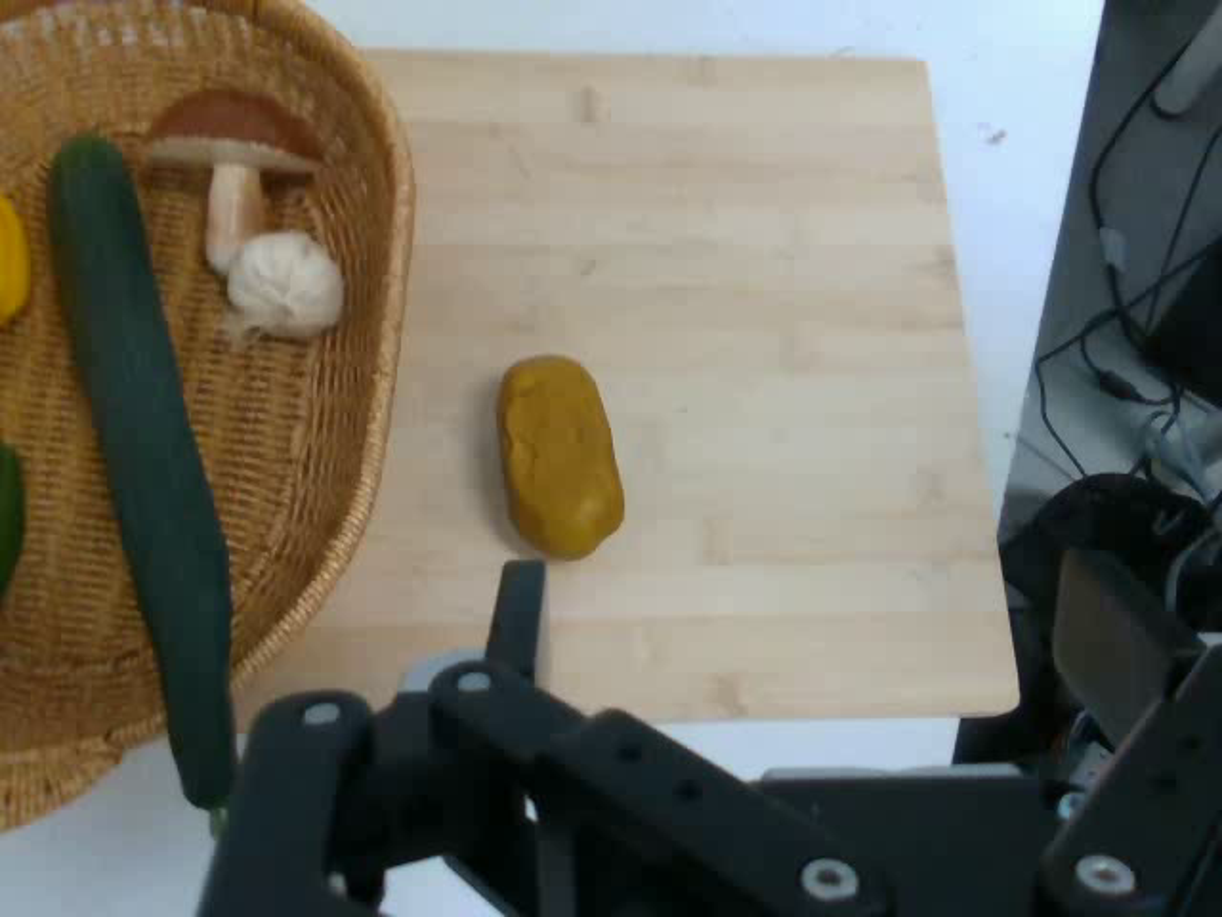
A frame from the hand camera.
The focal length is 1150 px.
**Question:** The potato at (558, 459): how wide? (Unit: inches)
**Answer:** 1.9 inches

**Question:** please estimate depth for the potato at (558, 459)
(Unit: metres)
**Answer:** 0.493 metres

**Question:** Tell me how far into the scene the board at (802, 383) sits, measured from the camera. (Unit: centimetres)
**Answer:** 56.9 centimetres

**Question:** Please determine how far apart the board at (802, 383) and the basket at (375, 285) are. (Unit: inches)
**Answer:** 8.3 inches

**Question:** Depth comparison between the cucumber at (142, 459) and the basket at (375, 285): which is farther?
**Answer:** the basket

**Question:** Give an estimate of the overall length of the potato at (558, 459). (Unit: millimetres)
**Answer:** 93 millimetres

